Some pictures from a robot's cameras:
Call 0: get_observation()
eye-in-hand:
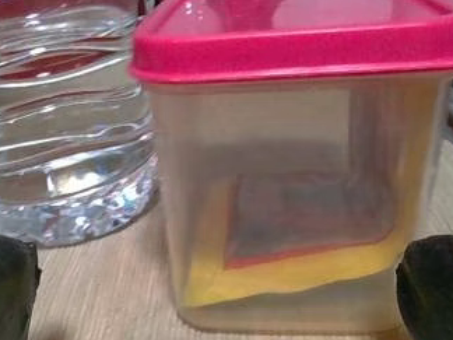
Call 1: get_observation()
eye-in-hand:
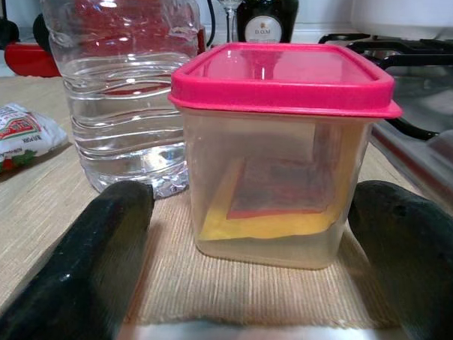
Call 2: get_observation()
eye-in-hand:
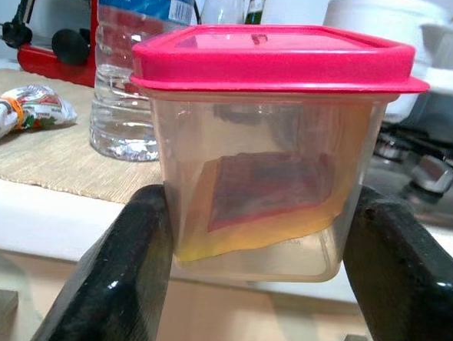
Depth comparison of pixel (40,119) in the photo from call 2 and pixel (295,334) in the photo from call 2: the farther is pixel (40,119) in the photo from call 2.
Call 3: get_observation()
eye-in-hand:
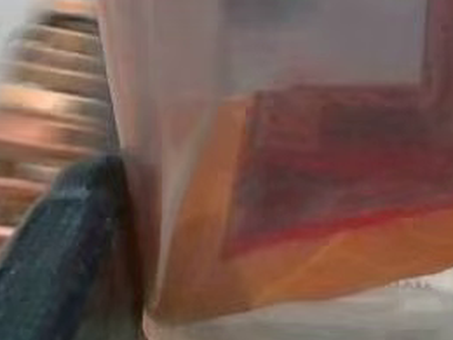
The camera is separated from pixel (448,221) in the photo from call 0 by 16.5 centimetres.
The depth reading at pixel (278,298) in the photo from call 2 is 18.6 centimetres.
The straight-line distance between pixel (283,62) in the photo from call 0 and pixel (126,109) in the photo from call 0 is 8.6 centimetres.
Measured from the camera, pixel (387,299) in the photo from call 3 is 9.3 centimetres away.
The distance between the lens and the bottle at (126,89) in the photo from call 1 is 12.6 centimetres.
